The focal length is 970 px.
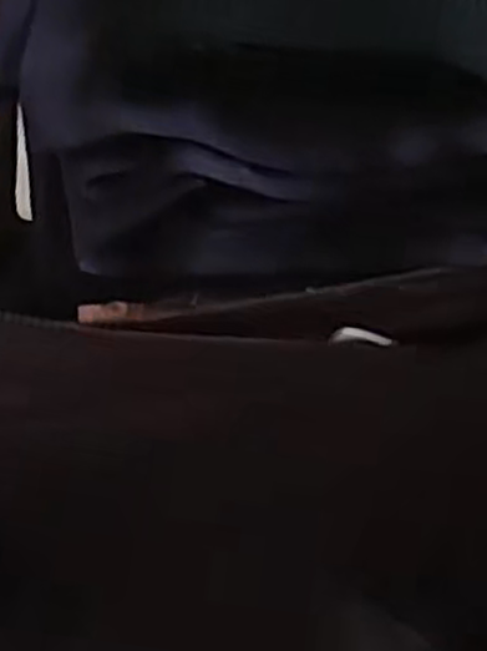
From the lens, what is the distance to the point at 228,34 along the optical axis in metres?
0.405

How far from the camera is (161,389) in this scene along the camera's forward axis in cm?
45.8

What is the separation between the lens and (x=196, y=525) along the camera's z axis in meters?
0.466

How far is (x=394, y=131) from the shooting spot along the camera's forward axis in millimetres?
414

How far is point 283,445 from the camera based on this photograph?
1.528ft

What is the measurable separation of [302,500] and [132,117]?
7.59 inches

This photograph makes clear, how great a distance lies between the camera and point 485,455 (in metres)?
0.455

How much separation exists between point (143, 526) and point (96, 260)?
13.0 cm

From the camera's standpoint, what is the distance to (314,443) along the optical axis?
1.527ft

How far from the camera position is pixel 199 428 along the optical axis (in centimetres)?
46.2

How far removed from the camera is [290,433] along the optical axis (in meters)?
0.466

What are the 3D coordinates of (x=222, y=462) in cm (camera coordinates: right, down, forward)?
(-1.0, 6.6, 46.5)

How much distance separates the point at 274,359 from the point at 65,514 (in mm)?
122

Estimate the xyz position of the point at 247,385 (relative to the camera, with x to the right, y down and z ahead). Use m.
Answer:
(0.002, 0.029, 0.463)

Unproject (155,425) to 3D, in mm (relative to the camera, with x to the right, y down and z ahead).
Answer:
(-42, 48, 459)
